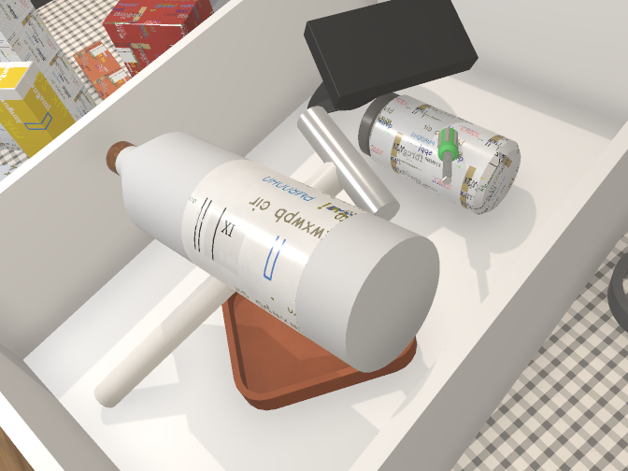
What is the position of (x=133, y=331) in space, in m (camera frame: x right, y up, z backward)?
(-0.179, -0.095, -0.625)

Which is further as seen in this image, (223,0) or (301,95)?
(223,0)

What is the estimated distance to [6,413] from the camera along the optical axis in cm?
40.5

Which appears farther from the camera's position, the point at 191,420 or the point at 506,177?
the point at 506,177

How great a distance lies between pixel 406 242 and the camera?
355 millimetres

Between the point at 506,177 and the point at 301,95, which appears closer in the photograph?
the point at 506,177

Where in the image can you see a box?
[388, 48]

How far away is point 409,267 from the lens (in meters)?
0.368

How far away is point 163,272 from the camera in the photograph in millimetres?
660

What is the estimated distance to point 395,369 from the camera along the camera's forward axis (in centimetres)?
54.1

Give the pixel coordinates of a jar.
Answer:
(414,151)

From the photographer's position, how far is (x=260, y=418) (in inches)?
21.47

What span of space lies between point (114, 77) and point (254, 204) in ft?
1.668

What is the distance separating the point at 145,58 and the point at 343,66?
0.238 m

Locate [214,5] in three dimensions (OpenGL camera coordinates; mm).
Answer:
(-143, 331, -906)

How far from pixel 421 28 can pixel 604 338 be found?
320 millimetres

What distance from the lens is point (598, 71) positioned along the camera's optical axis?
0.631 meters

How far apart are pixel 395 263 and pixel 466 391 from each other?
4.44 inches

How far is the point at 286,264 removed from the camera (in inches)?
14.59
